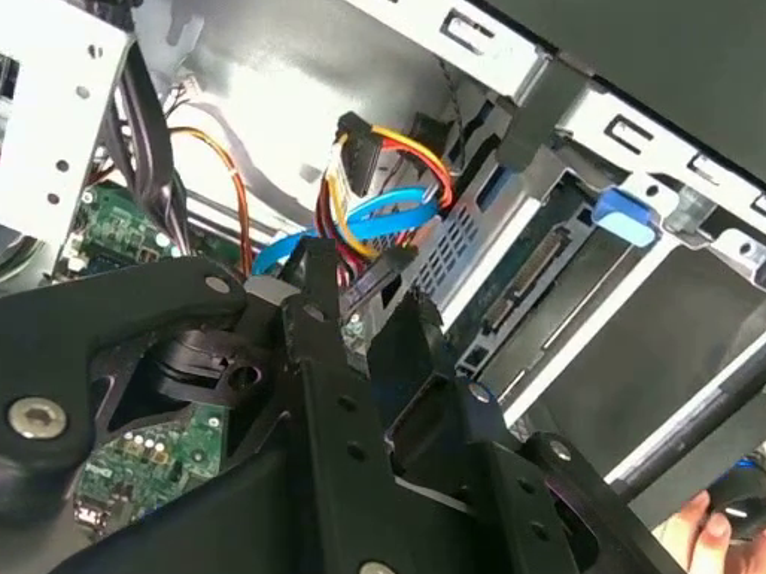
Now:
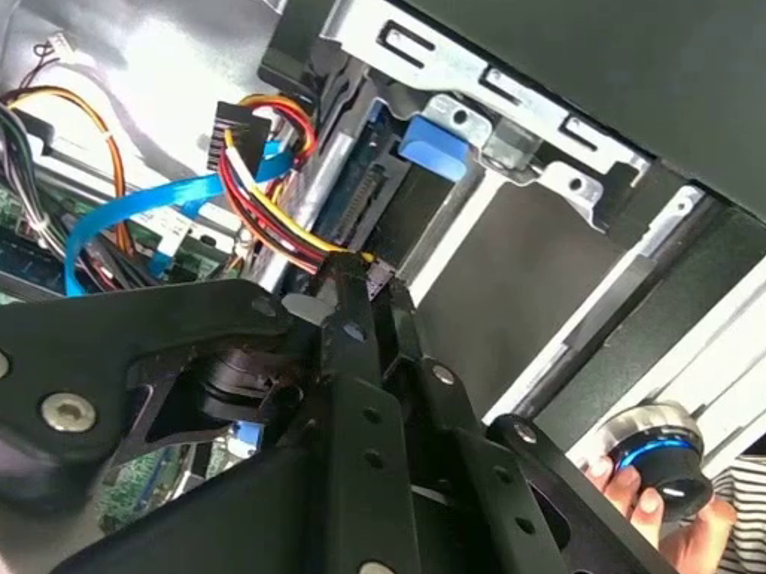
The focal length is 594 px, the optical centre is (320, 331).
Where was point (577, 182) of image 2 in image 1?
[747, 246]
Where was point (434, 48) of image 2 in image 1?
[653, 138]
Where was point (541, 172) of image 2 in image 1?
[713, 236]
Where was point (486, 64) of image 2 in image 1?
[696, 152]
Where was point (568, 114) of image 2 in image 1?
[761, 193]
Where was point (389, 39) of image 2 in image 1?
[615, 130]
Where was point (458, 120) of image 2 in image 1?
[649, 193]
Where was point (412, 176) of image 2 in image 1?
[593, 238]
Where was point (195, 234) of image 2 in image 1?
hidden
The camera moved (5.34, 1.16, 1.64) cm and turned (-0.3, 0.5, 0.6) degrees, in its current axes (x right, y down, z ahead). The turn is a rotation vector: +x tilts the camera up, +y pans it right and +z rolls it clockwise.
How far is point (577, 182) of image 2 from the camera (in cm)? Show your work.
Same point in image 1: (747, 246)
Lens distortion: small
Without the rotation = (747, 246) rotated by (0.3, -0.5, -0.6) degrees = (739, 239)
Shift in x = 739 - 577 = 162 px
Pixels from centre = 739 - 320 = 419 px
Depth = (focal length · move right - pixels from centre · move ahead) / shift = (594 · 5.34 - 419 · 1.64) / 162 = (3171.96 - 687.16) / 162 = 2484.8 / 162 = 15.3 cm
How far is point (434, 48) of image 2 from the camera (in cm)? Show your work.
Same point in image 1: (653, 138)
Lens distortion: small
Without the rotation = (653, 138) rotated by (0.3, -0.5, -0.6) degrees = (645, 132)
Shift in x = 645 - 434 = 211 px
Pixels from centre = 645 - 320 = 325 px
Depth = (focal length · move right - pixels from centre · move ahead) / shift = (594 · 5.34 - 325 · 1.64) / 211 = (3171.96 - 533) / 211 = 2638.96 / 211 = 12.5 cm
